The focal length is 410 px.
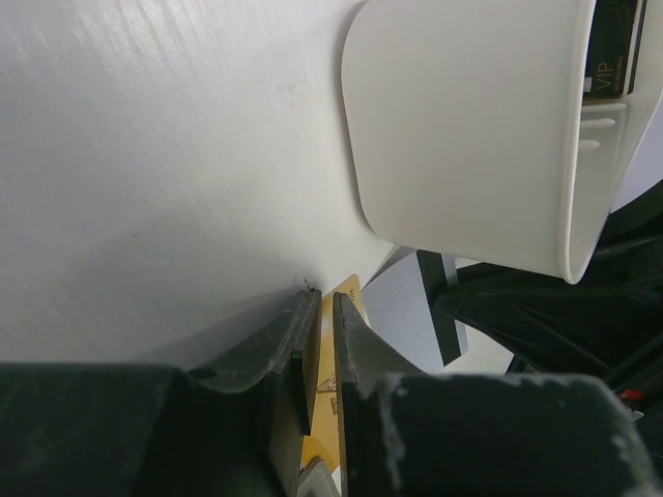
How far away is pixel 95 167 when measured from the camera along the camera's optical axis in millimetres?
91

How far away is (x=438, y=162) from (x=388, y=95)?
2.7 cm

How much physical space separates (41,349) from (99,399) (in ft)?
0.237

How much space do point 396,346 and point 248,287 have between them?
0.347ft

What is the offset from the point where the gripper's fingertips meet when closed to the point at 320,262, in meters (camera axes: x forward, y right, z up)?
(0.006, -0.001, 0.012)

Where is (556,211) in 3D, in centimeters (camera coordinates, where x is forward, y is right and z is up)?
(11.2, 6.1, 1.1)

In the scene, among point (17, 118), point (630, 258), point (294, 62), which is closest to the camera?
point (17, 118)

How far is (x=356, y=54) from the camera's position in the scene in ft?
0.441

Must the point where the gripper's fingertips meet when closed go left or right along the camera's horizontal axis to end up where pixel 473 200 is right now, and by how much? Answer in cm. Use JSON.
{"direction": "right", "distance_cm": 4.8}

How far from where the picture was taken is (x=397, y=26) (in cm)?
12.1

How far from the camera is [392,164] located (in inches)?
5.51

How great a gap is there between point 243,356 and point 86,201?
5.0 cm

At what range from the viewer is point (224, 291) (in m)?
0.123

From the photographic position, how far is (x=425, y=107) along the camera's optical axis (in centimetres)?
12.2

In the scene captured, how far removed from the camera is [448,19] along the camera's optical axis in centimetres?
11.0

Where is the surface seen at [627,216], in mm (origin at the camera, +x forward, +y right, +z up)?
(172, 125, 15)

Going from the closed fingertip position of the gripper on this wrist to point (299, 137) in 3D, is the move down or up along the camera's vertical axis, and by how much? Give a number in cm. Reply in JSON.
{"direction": "up", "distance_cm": 5.5}

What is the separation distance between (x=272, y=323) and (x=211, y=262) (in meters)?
0.028

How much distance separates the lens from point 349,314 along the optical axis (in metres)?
0.115

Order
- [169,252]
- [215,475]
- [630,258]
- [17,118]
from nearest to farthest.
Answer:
[215,475]
[17,118]
[169,252]
[630,258]

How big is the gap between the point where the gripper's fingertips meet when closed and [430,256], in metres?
0.077

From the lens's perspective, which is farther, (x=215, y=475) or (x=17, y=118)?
(x=17, y=118)

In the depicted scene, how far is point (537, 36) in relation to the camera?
3.80 inches

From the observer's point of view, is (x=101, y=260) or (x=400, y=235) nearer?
(x=101, y=260)

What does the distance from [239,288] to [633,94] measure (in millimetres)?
363

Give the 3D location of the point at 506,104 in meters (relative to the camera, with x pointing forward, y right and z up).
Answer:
(0.107, 0.045, 0.039)

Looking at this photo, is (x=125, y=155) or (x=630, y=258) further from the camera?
(x=630, y=258)
